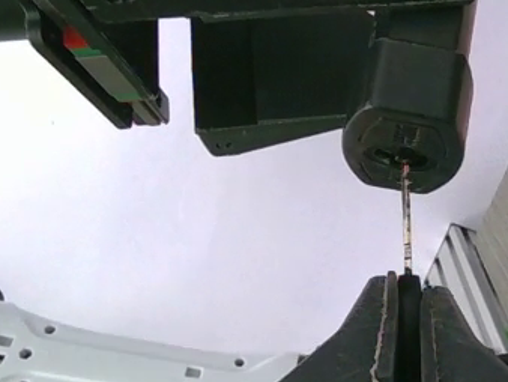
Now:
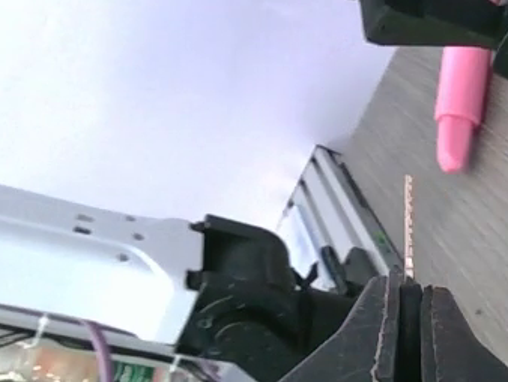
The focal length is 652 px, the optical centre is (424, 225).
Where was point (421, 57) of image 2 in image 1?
out of view
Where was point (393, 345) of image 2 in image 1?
on the gripper
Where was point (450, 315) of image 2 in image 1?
on the gripper
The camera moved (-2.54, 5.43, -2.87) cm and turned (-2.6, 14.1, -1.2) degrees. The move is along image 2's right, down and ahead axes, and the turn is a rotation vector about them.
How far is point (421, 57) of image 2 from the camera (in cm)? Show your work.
Same point in image 1: out of view, so can't triangulate
Depth ≈ 58.0 cm
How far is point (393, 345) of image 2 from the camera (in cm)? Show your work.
Same point in image 1: it moves with the camera, so can't triangulate
Depth ≈ 10.5 cm
